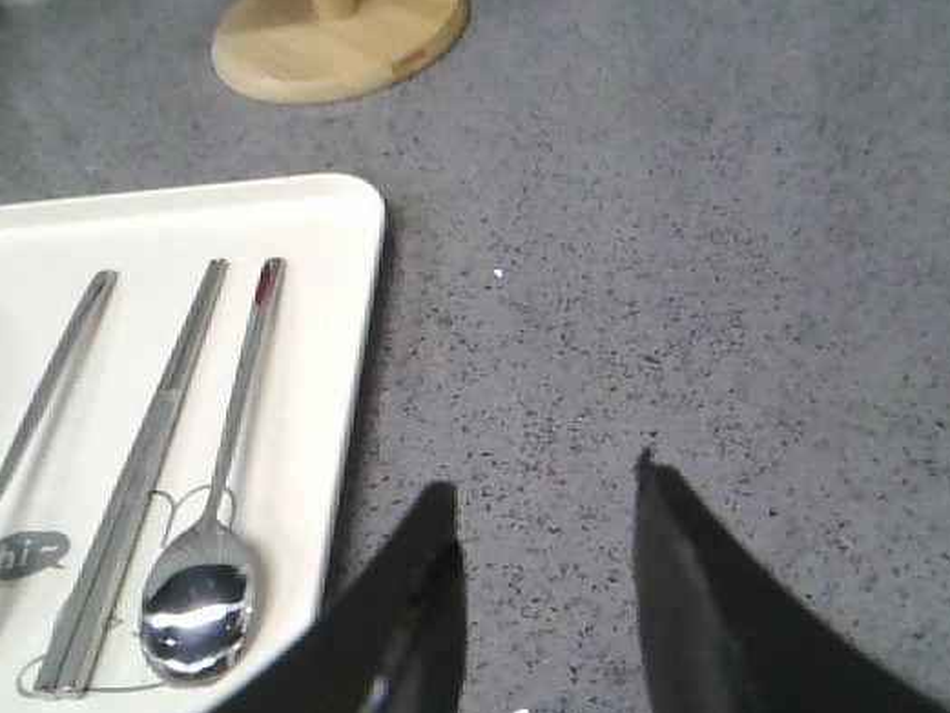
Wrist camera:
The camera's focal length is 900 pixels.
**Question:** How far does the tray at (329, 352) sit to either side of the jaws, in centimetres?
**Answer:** Maybe 8.5 cm to the left.

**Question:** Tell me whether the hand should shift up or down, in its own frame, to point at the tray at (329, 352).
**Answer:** It's down in the gripper's frame.

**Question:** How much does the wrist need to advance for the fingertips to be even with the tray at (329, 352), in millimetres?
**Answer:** The tray at (329, 352): 227 mm.

